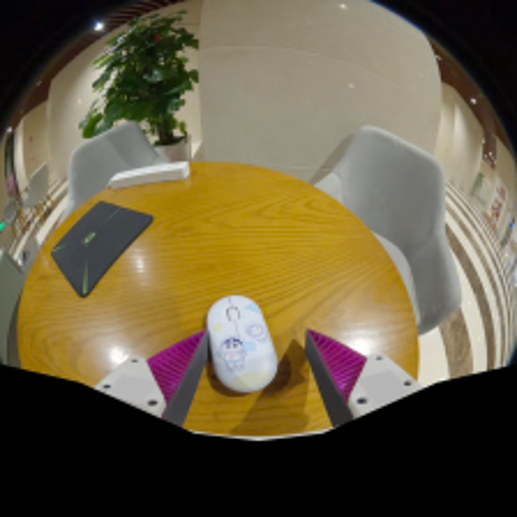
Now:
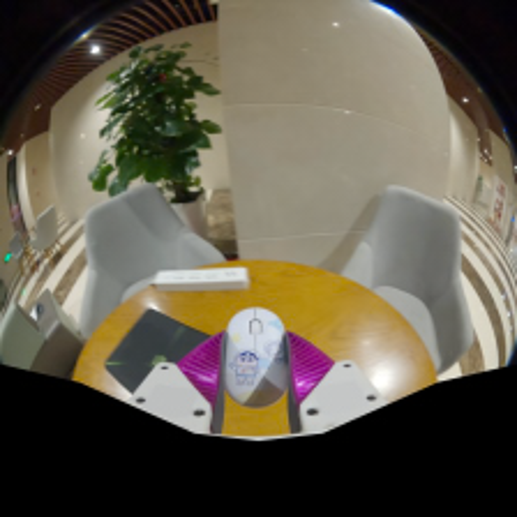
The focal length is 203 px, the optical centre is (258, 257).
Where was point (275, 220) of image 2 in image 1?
[243, 148]
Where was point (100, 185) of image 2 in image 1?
[89, 133]
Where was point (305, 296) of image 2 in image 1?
[241, 184]
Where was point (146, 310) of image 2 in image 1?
[98, 202]
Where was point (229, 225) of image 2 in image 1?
hidden
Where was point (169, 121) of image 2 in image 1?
[157, 70]
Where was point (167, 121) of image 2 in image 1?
[155, 70]
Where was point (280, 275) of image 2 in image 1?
[222, 171]
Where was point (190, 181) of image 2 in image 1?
[174, 125]
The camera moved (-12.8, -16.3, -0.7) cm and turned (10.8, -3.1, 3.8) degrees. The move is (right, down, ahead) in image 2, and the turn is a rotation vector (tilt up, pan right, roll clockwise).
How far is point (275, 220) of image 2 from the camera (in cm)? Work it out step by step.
Match in image 1: (243, 148)
Lens distortion: too large to triangulate
Depth ≈ 91.7 cm
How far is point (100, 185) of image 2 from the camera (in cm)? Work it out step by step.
Match in image 1: (89, 133)
Lens distortion: too large to triangulate
Depth ≈ 115.4 cm
